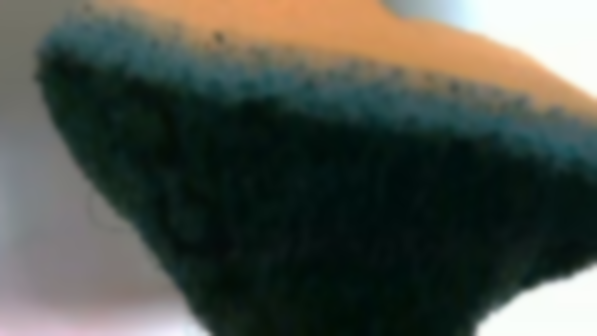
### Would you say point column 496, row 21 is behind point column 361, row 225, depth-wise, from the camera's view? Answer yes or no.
yes

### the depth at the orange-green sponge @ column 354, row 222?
~2.1 in

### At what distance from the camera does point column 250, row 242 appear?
~2.2 in

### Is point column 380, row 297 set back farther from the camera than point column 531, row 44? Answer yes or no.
no

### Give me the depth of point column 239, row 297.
~2.3 in

